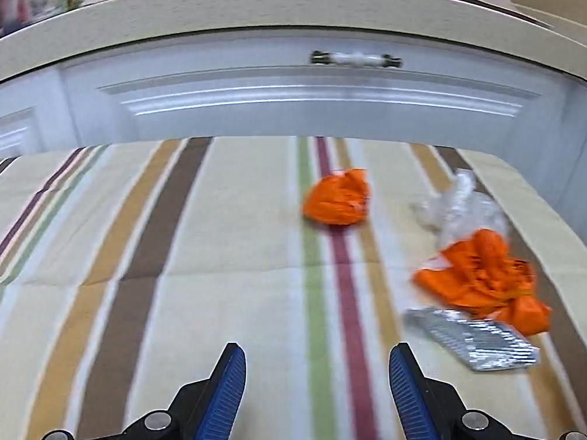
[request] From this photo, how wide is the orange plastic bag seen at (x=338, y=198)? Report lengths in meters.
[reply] roughly 0.046 meters
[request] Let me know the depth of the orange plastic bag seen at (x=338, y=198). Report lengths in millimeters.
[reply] Approximately 246 millimeters.
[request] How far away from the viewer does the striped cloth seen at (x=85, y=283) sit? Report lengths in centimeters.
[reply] Estimated at 21.5 centimeters.
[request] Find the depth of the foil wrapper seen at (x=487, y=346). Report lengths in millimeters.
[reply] I'd say 182 millimeters.
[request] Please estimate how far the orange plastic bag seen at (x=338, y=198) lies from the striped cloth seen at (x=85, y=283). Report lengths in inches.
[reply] Roughly 7.5 inches.
